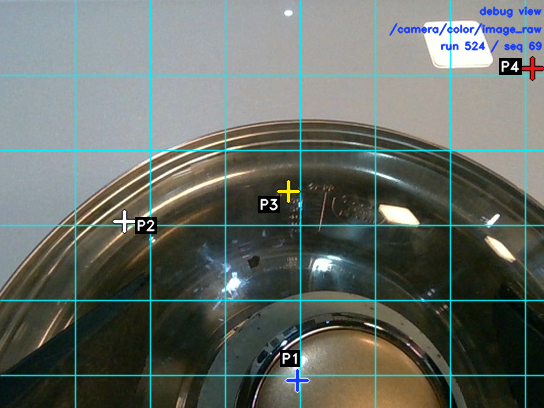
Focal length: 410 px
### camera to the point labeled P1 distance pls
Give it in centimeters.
8.2 cm

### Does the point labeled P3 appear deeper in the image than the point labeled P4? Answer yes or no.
No

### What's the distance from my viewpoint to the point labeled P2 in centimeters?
16.7 cm

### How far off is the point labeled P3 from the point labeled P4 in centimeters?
36.9 cm

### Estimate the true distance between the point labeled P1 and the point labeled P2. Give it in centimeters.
11.0 cm

